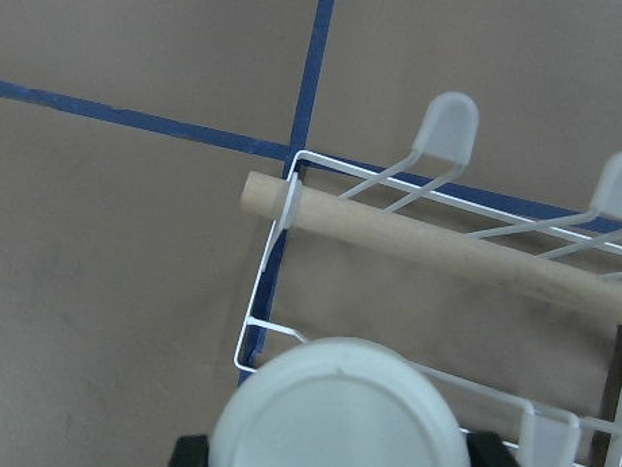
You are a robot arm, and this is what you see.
Along the viewing direction, how far away is point (486, 272) in centimetres? -> 20.3 centimeters
Along the viewing direction, how far away is point (154, 320) in centimetres? -> 36.0 centimeters
Along the viewing direction, how far away is point (154, 68) in centimetres? -> 38.4 centimeters
